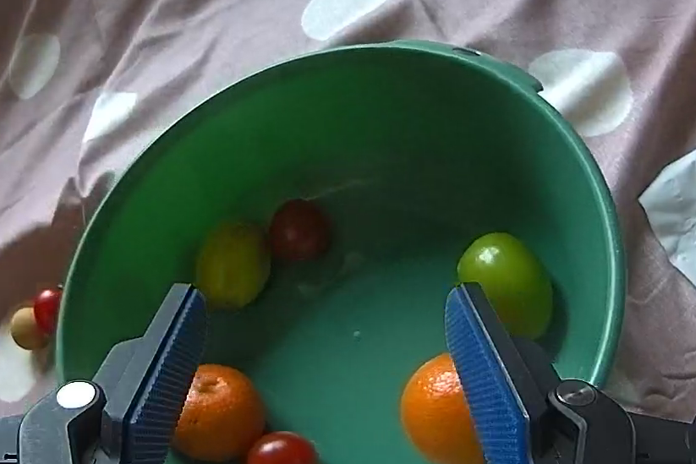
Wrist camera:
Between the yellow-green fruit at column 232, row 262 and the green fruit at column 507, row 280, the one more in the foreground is the green fruit.
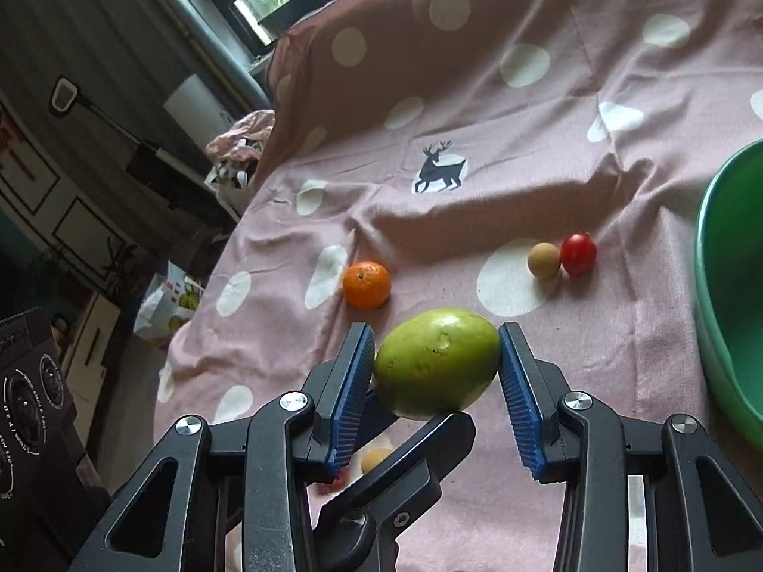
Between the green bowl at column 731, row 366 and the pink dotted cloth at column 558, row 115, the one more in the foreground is the green bowl.
